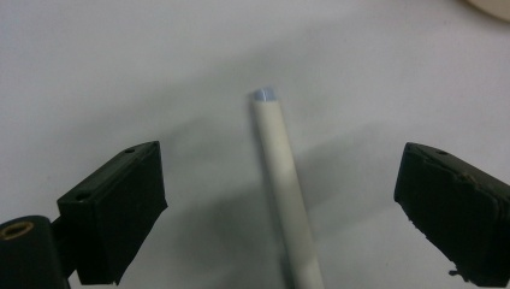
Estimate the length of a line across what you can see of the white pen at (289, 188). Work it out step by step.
True size: about 1.3 cm
Edge pixels: (273, 193), (299, 186)
Apparent size = sqrt((299 - 273)^2 + (193 - 186)^2) = 27 px
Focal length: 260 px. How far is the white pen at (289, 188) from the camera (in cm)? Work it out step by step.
Depth = focal length * true size / apparent size = 260 * 1.3 / 27 = 12.5 cm
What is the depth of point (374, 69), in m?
0.14
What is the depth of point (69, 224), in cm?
6.0
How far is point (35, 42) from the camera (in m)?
0.15
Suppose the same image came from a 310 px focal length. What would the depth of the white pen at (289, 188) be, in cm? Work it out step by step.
Depth = focal length * true size / apparent size = 310 * 1.3 / 27 = 14.9 cm
